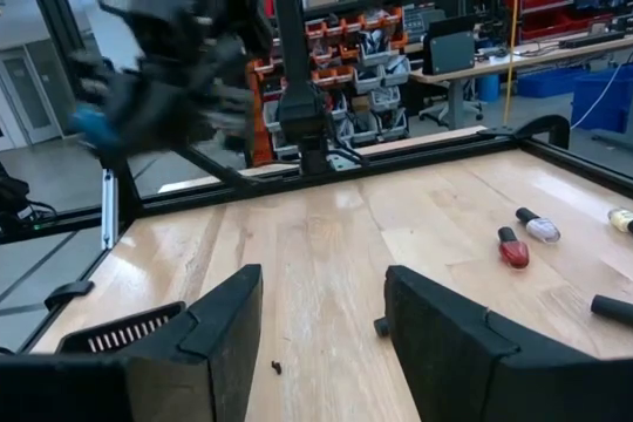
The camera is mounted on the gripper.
**The nail polish bottle at pixel 542,229, left of the hand or right of it?**
right

**how far away is the nail polish bottle at pixel 542,229 from the camera in this shot
In inches, please.**
around 16.4 inches

